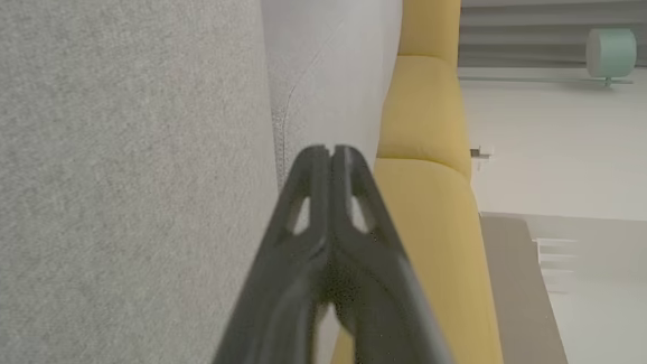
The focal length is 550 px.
Measured from the camera, the closer of the spot at pixel (570, 94) and the spot at pixel (429, 150) is the spot at pixel (429, 150).
The estimated depth of the spot at pixel (326, 37) from the camera is 0.9 m.
Measured from the camera, the spot at pixel (568, 6) is 3.3 m away.
In this image, the depth of the spot at pixel (533, 217) is roughly 2.0 m.
Seen from the camera, the spot at pixel (85, 17) lies at a depth of 0.2 m.
The estimated depth of the spot at pixel (357, 15) from the camera is 1.1 m.
The direct distance between the spot at pixel (533, 217) and the spot at pixel (326, 37) works out to 1.4 m.
